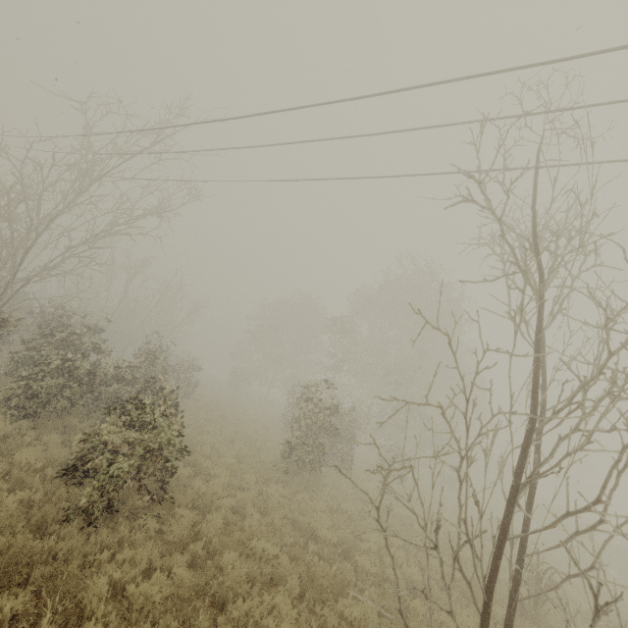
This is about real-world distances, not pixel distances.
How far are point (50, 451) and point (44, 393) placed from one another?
2.05 meters

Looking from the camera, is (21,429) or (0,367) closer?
(21,429)

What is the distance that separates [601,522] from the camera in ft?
14.1

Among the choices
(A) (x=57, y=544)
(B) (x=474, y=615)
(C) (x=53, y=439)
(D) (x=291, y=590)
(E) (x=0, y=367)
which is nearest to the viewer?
(A) (x=57, y=544)

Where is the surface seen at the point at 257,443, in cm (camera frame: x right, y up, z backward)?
(-285, -651, -1584)

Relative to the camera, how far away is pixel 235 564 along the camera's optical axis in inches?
235

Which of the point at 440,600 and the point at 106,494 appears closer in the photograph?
the point at 106,494

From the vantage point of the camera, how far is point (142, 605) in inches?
177

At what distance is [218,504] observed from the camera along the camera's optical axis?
8.23m

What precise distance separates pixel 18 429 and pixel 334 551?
9.11 metres

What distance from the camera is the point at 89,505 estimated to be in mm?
5867

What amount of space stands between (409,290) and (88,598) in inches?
1055

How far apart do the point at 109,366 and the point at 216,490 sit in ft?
22.4

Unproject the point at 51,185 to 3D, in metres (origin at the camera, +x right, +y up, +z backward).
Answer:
(-11.49, 5.60, -13.74)

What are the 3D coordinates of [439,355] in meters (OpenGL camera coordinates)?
(11.60, -3.87, -29.11)

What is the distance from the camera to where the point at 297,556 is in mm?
7305

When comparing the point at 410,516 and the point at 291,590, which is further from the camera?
the point at 410,516

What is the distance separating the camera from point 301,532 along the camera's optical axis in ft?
28.9

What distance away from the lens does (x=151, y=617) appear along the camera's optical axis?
4500 mm

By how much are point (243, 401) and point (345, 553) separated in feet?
79.7

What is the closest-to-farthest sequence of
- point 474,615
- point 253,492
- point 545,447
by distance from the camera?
point 474,615, point 253,492, point 545,447

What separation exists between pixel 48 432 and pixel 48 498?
3.71 metres

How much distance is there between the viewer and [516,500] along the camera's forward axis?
435 centimetres
